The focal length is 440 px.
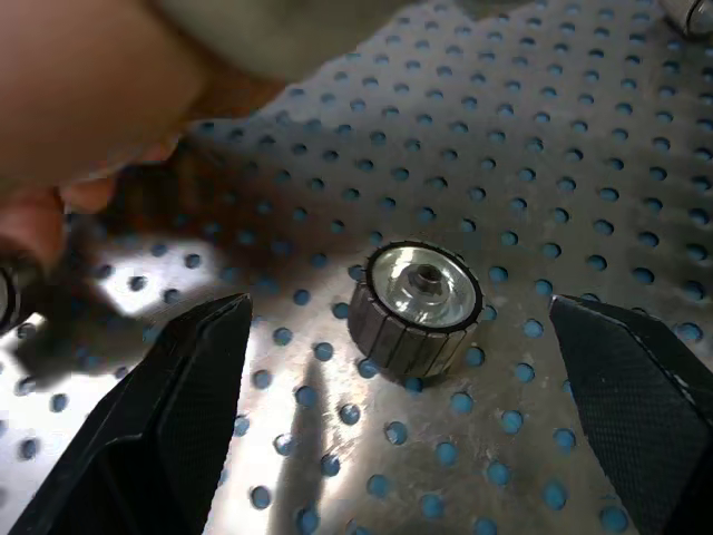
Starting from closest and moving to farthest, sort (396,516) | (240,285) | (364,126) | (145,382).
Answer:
(145,382)
(396,516)
(240,285)
(364,126)

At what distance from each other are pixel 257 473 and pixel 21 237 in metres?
0.10

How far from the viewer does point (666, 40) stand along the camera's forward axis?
21.7cm

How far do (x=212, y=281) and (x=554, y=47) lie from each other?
19.5 cm

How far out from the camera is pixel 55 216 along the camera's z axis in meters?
0.15

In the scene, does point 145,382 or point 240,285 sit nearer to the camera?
point 145,382

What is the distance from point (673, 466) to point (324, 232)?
126 mm

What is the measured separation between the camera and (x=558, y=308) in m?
0.10

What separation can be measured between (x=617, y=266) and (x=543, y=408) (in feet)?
0.21

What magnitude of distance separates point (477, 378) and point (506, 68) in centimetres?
15.0

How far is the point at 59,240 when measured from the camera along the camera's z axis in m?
0.15

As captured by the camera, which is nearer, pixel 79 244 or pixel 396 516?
pixel 396 516

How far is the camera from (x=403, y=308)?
0.12m

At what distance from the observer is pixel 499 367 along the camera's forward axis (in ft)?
0.45

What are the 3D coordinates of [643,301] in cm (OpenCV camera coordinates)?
(10.0, 1.0, 15.1)

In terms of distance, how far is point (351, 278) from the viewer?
0.16m

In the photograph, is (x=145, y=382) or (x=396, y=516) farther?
(x=396, y=516)

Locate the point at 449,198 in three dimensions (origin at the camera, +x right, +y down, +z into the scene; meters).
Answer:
(0.039, -0.029, 0.176)

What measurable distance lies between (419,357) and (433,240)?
0.06m

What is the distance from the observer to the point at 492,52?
0.21m

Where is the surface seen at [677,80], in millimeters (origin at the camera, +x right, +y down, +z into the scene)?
(151, -89, 205)

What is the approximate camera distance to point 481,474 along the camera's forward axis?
0.401ft

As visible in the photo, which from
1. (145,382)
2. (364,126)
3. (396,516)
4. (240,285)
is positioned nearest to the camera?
(145,382)
